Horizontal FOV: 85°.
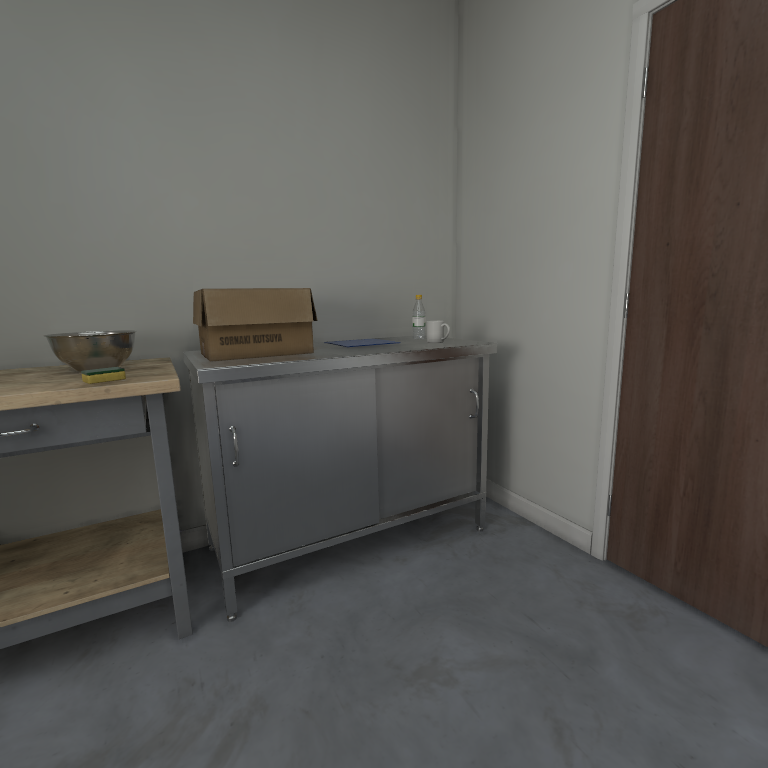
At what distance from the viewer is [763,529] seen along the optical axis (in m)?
1.274

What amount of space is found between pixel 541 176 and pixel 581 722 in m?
1.931

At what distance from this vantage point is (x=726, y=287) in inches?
50.67

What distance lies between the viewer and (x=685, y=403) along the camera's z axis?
1.424m

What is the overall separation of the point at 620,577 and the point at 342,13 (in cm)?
266.8

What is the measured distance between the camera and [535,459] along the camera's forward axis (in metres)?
2.031

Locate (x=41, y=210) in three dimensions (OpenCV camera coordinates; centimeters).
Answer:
(-121.2, -61.4, 148.7)

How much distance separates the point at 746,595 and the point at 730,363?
73.9 centimetres

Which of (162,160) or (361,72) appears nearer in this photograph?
(162,160)

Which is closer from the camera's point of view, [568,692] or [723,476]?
[568,692]

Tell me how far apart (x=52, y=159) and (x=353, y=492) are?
161.0 centimetres

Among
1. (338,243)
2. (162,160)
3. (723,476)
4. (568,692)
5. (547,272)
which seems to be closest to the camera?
(568,692)

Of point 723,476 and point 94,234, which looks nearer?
point 723,476

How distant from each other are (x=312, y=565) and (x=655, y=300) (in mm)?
1668

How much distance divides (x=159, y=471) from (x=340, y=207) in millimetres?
1409

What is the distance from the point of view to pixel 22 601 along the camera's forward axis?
1.234 m

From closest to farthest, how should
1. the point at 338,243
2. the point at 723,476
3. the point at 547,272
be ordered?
the point at 723,476
the point at 547,272
the point at 338,243

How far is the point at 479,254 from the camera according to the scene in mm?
2210

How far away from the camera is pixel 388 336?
7.360 ft

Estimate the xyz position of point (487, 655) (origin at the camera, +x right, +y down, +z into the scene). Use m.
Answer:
(0.321, 0.843, 1.304)

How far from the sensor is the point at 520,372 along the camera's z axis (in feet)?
6.734

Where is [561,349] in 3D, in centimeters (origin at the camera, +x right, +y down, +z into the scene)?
(77.4, -15.0, 183.1)

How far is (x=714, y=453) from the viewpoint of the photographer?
136.5cm
